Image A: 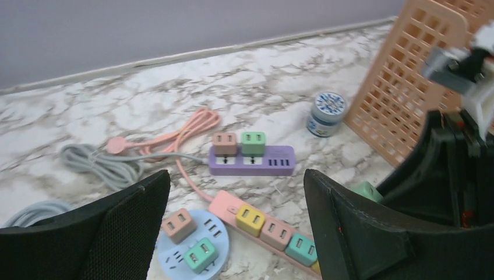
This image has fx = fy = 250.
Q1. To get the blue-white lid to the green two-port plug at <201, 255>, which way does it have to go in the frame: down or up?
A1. Down.

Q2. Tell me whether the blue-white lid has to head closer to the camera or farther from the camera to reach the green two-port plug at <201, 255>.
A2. Closer.

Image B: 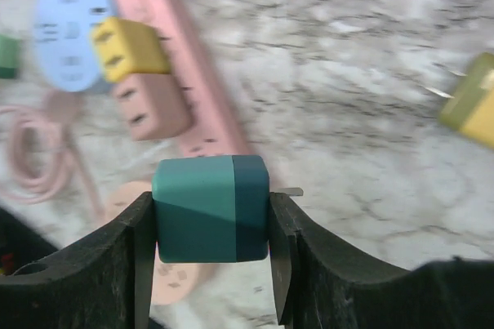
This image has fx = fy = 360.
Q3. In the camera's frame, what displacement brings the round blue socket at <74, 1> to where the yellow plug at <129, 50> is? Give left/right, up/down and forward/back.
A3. Right by 6.9 cm, then down by 6.5 cm, then back by 7.4 cm.

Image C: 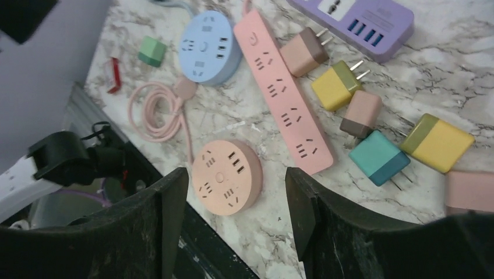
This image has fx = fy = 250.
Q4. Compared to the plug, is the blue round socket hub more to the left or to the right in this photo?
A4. Left.

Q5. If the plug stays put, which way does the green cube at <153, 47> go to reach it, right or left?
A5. Right.

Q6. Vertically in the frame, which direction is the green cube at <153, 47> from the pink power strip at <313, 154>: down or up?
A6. Up.

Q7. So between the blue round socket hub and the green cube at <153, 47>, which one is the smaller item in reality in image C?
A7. The green cube.

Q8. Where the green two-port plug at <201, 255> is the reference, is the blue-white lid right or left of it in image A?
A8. Right.

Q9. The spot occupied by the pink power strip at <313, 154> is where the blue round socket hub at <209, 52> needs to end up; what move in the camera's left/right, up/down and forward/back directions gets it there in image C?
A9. Right by 13.2 cm, then down by 14.7 cm, then back by 8.4 cm.

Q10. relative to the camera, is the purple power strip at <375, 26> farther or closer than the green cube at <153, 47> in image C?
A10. Closer.

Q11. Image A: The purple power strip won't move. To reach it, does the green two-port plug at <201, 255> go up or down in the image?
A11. Up.

